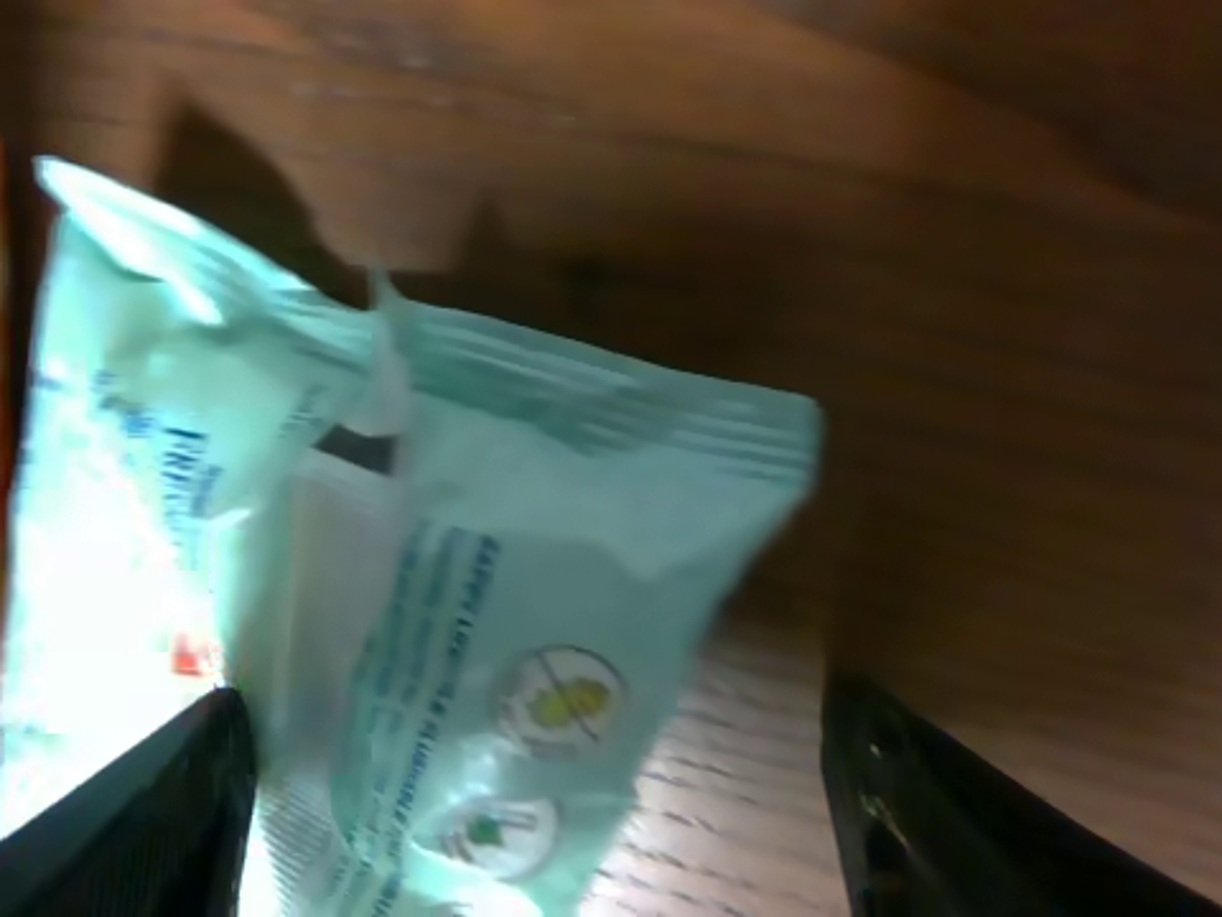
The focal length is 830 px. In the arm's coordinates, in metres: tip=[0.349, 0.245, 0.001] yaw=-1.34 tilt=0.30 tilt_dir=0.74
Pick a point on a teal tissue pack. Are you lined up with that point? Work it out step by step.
Teal tissue pack: pixel (482, 561)
Spot straight below the gripper: (525, 758)
Error right in the picture ≈ -0.003 m
Error up in the picture ≈ 0.027 m
Picture right, in the arm's axes = (cos(yaw), sin(yaw)) = (cos(-1.34), sin(-1.34)) = (0.229, -0.973)
Picture up, in the arm's axes = (-sin(yaw), cos(yaw)) = (0.973, 0.229)
Move = error right × picture right + error up × picture up = -0.003 × (0.229, -0.973) + 0.027 × (0.973, 0.229) = (0.026, 0.009) m
Goal = tip + move = (0.349, 0.245) + (0.026, 0.009) = (0.375, 0.254) m
Distance to move = √(0.026² + 0.009²) = 0.028 m
Lined up (within 0.02 m)? 0.028 ≥ 0.02, so no
